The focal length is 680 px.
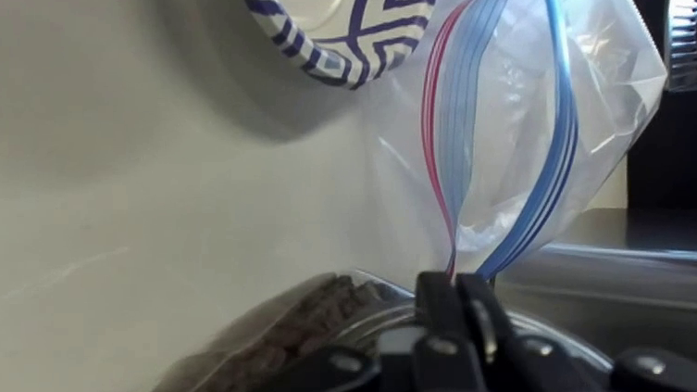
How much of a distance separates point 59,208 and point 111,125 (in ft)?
0.117

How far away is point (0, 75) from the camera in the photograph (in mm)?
212

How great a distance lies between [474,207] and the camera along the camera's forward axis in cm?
34.4

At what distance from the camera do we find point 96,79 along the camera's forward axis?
0.239 meters

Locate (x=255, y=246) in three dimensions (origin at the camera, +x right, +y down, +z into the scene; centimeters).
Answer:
(-4.2, 2.3, 30.2)

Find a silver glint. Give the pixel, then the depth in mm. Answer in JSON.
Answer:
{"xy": [486, 331], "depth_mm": 138}

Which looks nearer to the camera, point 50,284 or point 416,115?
point 50,284

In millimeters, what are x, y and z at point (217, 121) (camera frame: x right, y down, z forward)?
(-55, -30, 283)

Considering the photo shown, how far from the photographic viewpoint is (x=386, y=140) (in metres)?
0.377

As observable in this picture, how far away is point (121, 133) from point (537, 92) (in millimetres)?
200

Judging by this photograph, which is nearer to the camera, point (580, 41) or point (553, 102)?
point (553, 102)

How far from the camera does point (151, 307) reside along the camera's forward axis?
10.12 inches

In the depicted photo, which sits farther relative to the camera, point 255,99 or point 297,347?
point 255,99

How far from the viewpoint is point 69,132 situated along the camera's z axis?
0.231m

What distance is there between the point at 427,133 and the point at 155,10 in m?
0.142

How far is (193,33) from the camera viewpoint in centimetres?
27.2

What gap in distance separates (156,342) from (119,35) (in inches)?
4.54

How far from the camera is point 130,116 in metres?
0.250
